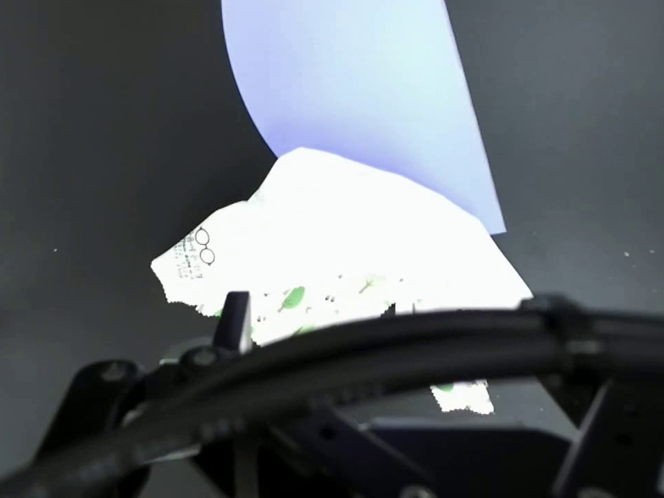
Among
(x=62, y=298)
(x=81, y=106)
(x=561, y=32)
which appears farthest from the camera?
(x=62, y=298)

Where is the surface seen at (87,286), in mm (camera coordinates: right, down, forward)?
(-166, 26, 334)

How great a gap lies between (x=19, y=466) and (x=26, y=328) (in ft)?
0.402

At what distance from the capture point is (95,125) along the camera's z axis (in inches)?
11.95

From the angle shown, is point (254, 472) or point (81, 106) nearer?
point (254, 472)

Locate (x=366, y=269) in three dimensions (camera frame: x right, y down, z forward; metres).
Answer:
(0.021, 0.013, 0.313)

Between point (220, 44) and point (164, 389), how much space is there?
233 millimetres

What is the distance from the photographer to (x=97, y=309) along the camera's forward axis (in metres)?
0.338

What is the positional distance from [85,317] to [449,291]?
0.244 m

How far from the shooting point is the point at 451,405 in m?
0.336

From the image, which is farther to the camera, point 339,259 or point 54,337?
point 54,337

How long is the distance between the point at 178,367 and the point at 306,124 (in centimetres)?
20.9

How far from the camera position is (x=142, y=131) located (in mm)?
303

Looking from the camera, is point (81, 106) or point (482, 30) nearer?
point (482, 30)

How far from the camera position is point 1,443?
1.234 ft

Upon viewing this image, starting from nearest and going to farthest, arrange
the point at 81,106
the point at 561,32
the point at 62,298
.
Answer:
1. the point at 561,32
2. the point at 81,106
3. the point at 62,298

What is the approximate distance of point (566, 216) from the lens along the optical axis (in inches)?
11.81

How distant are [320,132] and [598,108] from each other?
0.149 m

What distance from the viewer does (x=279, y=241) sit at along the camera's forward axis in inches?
12.11

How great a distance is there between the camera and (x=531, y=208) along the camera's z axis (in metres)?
0.300

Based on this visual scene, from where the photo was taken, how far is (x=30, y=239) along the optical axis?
327 millimetres

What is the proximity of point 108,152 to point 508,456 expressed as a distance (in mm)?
292

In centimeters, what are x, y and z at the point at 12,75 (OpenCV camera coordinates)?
(-19.6, -10.7, 29.9)
